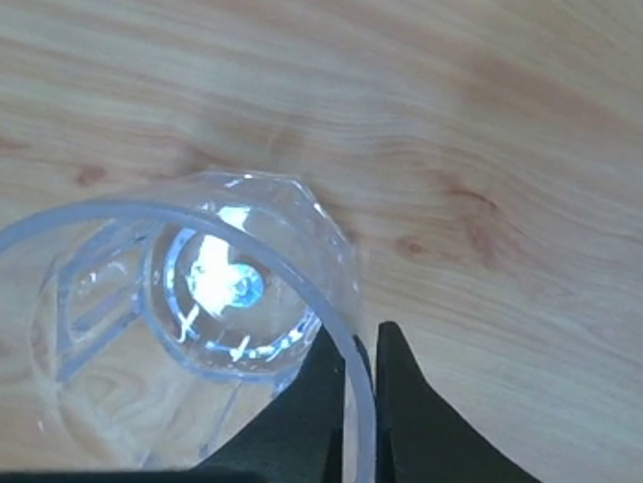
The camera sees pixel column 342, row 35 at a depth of 0.19 m.
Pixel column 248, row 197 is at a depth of 0.21 m.
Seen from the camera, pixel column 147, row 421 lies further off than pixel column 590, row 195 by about 0.04 m.
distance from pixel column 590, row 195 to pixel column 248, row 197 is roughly 0.10 m
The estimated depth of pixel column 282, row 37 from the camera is 0.20 m.
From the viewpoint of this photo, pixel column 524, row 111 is 0.19 m away.
